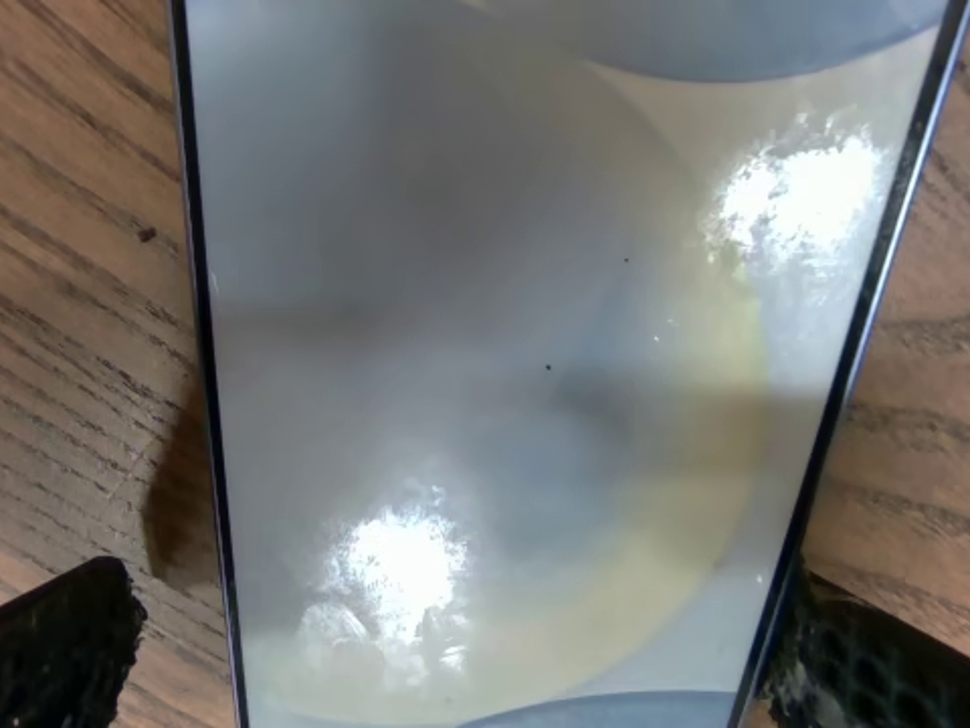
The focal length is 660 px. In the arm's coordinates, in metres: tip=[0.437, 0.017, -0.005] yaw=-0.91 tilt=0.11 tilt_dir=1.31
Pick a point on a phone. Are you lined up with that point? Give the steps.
Phone: at (548, 203)
Where the gripper would land: (448, 593)
Error right in the picture ≈ 0.011 m
Error up in the picture ≈ 0.056 m
Picture right, in the arm's axes = (cos(yaw), sin(yaw)) = (cos(-0.91), sin(-0.91)) = (0.614, -0.790)
Picture up, in the arm's axes = (-sin(yaw), cos(yaw)) = (0.790, 0.614)
Move = error right × picture right + error up × picture up = 0.011 × (0.614, -0.790) + 0.056 × (0.790, 0.614) = (0.051, 0.026) m
Goal = tip + move = (0.437, 0.017) + (0.051, 0.026) = (0.488, 0.043) m
Distance to move = √(0.051² + 0.026²) = 0.057 m
Lined up (within 0.02 m)? 0.057 ≥ 0.02, so no
